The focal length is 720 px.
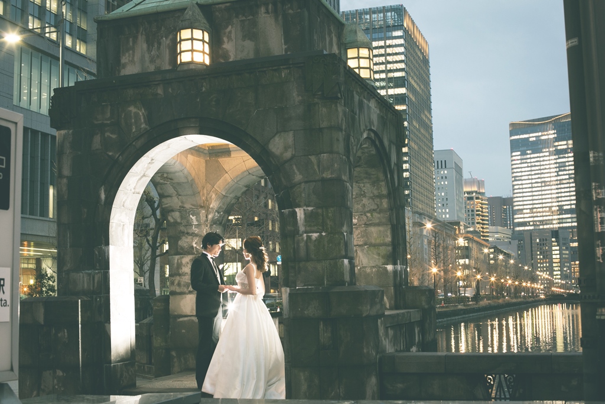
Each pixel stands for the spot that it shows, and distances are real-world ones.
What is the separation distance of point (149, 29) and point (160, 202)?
409 cm

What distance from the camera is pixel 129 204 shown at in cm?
1202

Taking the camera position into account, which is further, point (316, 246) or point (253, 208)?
point (253, 208)

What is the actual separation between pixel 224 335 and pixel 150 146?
332 cm

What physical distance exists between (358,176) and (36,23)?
42895 mm

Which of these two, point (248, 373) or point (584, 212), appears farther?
point (248, 373)

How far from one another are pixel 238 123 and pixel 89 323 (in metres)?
3.88

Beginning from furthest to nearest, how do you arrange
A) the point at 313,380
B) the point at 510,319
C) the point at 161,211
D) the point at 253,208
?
the point at 510,319
the point at 253,208
the point at 161,211
the point at 313,380

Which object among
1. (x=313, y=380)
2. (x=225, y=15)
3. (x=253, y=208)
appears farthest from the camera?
(x=253, y=208)

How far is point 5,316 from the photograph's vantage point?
332cm

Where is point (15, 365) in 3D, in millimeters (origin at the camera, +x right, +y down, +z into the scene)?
(-1341, 761, 3352)

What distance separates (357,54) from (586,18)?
7.33m

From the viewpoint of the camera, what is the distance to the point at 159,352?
14562 millimetres

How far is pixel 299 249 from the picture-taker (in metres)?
10.5

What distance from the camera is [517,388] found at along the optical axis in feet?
31.5

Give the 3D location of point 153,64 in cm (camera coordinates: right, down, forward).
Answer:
(-252, -233, 1219)

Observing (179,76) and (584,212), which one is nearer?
(584,212)

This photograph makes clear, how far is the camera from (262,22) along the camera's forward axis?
1169 centimetres

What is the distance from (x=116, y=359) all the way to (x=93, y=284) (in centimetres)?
123

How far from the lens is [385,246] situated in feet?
43.4

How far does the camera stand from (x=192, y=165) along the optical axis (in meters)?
14.4

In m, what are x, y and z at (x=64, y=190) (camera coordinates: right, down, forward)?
(-3.91, -0.18, 11.81)

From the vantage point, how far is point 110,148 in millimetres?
11664
